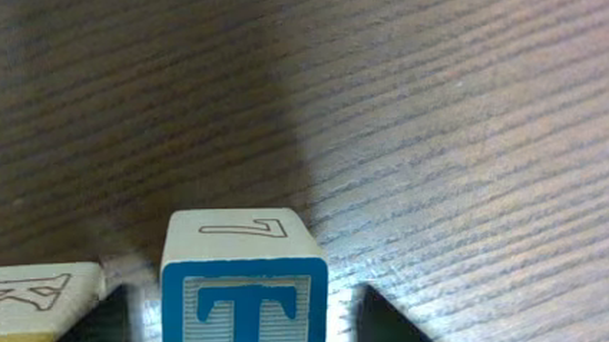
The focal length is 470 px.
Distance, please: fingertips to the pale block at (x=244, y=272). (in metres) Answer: about 0.019m
